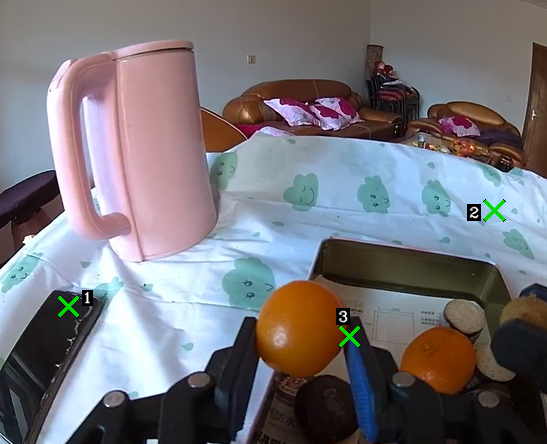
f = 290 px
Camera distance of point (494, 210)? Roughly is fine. Around 35 cm
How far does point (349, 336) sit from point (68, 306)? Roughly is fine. Around 25 cm
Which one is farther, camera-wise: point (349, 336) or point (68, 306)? Point (68, 306)
